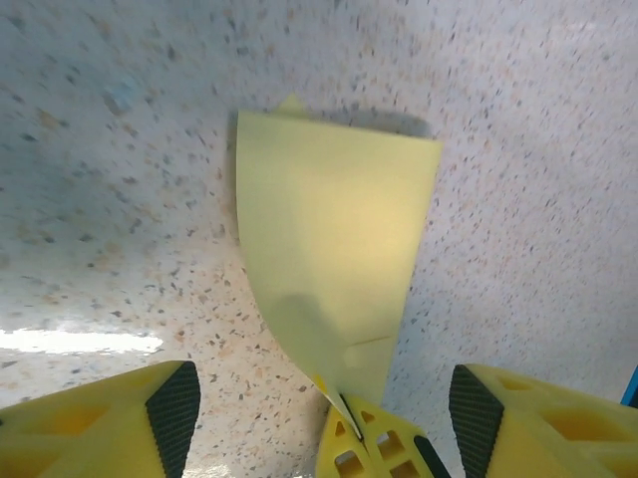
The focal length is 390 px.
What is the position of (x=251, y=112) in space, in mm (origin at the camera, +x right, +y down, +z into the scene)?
(-22, -42, 129)

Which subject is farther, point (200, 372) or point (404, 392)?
point (404, 392)

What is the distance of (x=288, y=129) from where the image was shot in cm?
13.5

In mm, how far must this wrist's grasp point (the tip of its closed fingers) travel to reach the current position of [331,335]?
82

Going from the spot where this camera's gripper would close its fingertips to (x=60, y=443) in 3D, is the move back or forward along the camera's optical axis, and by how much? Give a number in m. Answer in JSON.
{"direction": "back", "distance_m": 0.036}

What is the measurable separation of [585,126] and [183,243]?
26.6cm

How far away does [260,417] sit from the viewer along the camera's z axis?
6.66 inches

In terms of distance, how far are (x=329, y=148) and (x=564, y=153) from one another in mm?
189

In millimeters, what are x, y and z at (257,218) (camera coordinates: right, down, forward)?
(-22, -7, 140)

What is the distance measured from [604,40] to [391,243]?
20.0cm

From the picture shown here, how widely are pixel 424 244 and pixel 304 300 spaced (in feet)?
0.239

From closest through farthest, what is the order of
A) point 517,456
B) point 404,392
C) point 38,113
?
1. point 517,456
2. point 38,113
3. point 404,392

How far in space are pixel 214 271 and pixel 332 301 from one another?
0.055 meters

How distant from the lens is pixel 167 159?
119mm

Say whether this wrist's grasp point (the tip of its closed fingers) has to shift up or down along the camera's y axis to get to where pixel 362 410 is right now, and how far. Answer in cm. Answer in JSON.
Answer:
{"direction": "down", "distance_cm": 4.4}

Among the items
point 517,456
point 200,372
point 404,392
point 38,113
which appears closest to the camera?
point 517,456

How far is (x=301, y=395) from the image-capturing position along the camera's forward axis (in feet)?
0.587

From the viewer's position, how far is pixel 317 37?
134 mm

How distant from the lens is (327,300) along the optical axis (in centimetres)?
16.8

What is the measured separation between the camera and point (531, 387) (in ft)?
0.243

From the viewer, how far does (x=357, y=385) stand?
0.193 metres

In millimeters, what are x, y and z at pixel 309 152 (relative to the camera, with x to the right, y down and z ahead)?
(-3, -31, 141)

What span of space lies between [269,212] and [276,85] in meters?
0.044

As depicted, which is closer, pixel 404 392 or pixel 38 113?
pixel 38 113

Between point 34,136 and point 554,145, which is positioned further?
point 554,145

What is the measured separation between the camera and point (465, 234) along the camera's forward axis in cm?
21.4

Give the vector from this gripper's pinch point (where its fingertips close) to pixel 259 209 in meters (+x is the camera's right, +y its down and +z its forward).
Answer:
(-0.022, -0.045, 0.046)
